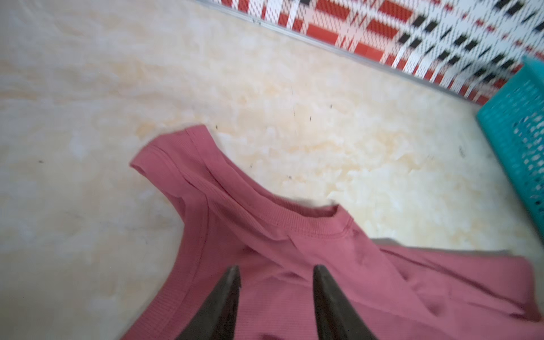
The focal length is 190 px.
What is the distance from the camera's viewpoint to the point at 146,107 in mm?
204

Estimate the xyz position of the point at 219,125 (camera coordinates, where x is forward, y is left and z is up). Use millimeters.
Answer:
(220, 63, 46)

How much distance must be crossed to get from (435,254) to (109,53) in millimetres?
440

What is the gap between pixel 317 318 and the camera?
3.14 inches

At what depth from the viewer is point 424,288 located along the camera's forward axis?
20.2 cm

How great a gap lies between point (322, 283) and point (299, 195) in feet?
0.441

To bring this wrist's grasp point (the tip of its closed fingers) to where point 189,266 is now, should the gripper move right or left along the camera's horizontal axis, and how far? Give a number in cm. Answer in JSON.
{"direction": "left", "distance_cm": 6.9}

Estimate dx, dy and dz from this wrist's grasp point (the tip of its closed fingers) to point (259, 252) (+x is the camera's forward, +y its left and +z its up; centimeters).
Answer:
(7.7, 1.3, -2.1)

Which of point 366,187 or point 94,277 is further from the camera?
point 366,187

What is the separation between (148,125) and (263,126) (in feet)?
0.409

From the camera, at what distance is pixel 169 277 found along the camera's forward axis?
0.492ft

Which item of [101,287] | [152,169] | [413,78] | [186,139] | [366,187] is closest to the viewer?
[101,287]

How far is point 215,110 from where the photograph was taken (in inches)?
8.95

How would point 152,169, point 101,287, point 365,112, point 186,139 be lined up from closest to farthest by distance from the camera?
point 101,287
point 152,169
point 186,139
point 365,112

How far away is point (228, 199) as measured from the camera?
180 mm

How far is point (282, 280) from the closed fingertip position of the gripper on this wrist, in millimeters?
87

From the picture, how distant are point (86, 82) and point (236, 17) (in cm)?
23.6

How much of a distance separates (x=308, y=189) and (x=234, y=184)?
83 mm

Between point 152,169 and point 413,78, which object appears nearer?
point 152,169

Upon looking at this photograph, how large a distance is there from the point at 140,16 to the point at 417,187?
44.3 cm

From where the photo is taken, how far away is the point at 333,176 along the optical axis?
0.771 ft

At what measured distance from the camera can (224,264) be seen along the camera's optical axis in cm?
16.4

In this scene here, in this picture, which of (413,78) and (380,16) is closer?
(380,16)

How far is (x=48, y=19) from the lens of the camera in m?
0.217

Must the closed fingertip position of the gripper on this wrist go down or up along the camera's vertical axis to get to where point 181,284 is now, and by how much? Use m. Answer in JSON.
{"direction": "down", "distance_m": 0.035}

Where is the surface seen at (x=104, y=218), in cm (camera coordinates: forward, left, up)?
(15.4, 13.7, -3.8)

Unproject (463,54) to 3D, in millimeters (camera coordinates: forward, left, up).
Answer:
(414, -414, 233)
